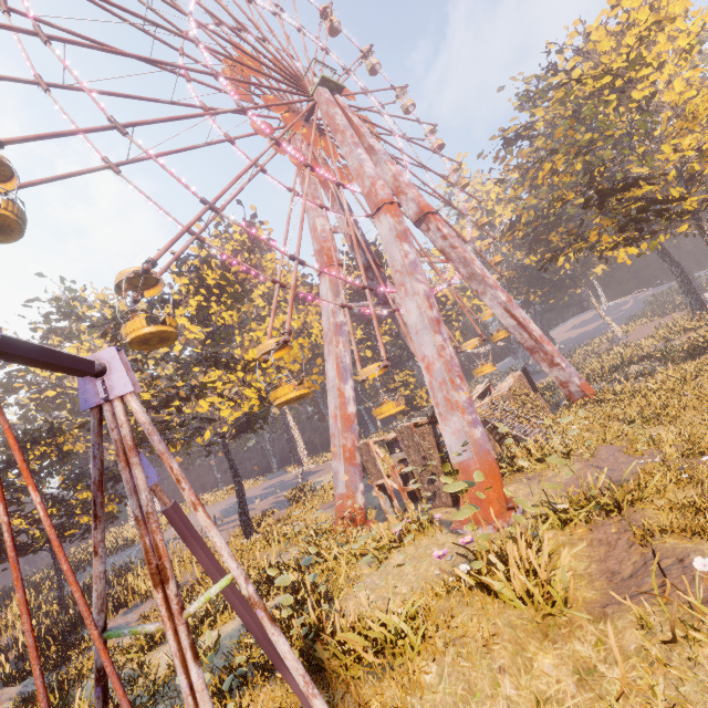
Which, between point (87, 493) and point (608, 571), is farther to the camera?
point (87, 493)

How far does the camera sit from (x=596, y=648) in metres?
5.61

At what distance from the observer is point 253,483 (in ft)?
180

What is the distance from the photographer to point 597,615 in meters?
6.07

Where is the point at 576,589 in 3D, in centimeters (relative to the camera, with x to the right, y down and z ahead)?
(470, 495, 746)

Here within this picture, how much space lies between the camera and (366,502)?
22.8 meters

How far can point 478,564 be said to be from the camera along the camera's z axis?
7.10 m

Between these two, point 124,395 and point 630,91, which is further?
point 630,91

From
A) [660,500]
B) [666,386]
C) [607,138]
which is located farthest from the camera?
[607,138]

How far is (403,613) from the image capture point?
21.1ft

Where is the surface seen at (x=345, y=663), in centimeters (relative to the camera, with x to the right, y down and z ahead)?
(-16, 589, 675)

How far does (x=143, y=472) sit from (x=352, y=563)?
42.1 ft

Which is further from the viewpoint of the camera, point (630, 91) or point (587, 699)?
point (630, 91)

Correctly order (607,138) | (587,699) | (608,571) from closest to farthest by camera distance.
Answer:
1. (587,699)
2. (608,571)
3. (607,138)

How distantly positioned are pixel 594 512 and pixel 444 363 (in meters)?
7.27

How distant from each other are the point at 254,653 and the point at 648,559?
31.6 feet

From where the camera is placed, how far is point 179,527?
3.04 m

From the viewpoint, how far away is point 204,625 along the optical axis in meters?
12.4

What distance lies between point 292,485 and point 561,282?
154 ft

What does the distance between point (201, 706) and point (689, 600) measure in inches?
235

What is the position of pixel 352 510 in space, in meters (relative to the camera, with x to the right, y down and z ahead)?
(-0.08, 7.53, 17.03)

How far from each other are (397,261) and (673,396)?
14122mm

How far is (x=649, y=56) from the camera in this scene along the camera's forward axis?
16844 millimetres
